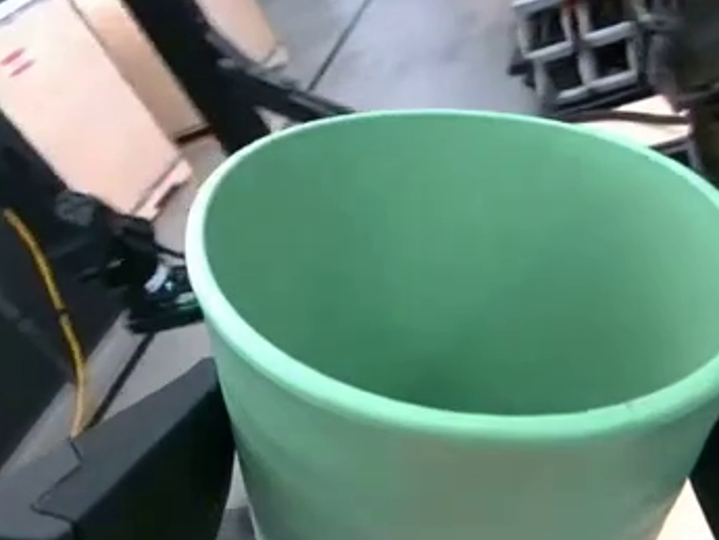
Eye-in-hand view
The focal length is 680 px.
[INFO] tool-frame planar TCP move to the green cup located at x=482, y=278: right by 0.8 centimetres, then up by 0.8 centimetres
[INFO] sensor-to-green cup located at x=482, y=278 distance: 13.2 centimetres
